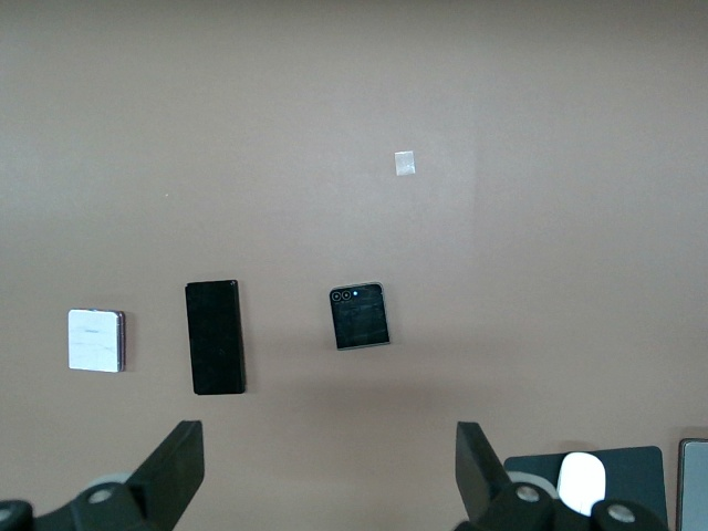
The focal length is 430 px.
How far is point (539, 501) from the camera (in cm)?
10.0
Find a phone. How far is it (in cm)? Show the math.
Pixel: (212, 301)
Endpoints: (211, 282), (220, 393)
Apparent size = √((220 - 211)² + (393 - 282)²) = 111 px
Real size ≈ 15.6 cm
Distance = focal length · real size / apparent size = 430 · 15.6 / 111 = 60.4 cm
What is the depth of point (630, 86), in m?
0.523
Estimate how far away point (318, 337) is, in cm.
58.3
